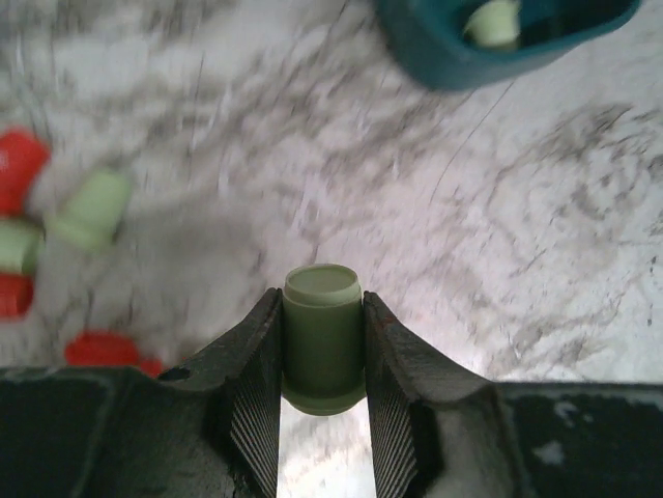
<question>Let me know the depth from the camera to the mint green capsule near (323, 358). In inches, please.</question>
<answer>5.0 in</answer>
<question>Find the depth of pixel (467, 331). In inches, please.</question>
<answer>10.7 in</answer>
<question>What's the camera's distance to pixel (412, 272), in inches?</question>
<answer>10.7 in</answer>
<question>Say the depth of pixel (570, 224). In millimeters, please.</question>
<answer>295 mm</answer>
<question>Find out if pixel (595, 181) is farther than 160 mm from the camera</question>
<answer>yes</answer>
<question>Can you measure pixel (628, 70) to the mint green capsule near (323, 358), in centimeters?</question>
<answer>35.6 cm</answer>
